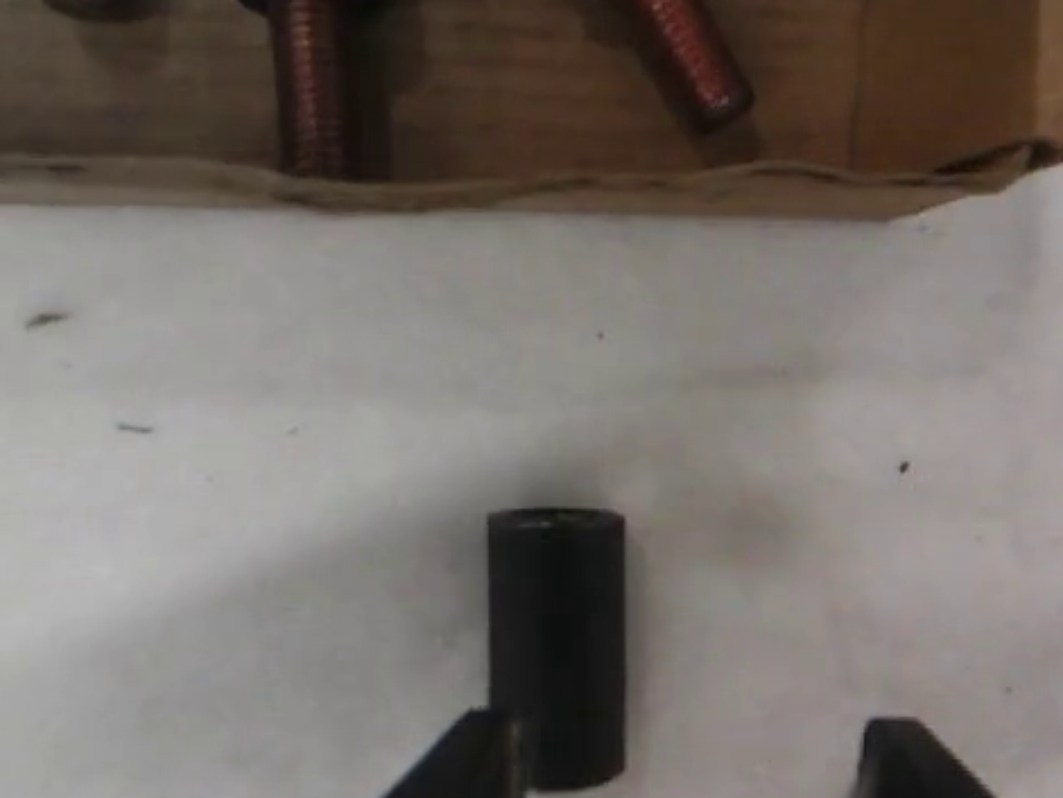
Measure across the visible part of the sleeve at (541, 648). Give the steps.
Real size ≈ 1.7 cm
Edges: (489, 648), (625, 648)
Size in pixels = 625 - 489 = 136 px
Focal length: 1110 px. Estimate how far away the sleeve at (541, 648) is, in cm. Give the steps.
Distance from the camera = focal length × real size / size in pixels = 1110 × 1.7 / 136 = 13.9 cm
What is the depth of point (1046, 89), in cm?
12.2
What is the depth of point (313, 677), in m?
0.15
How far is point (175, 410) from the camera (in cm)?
14.1
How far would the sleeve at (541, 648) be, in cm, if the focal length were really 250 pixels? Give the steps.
Distance from the camera = focal length × real size / size in pixels = 250 × 1.7 / 136 = 3.1 cm
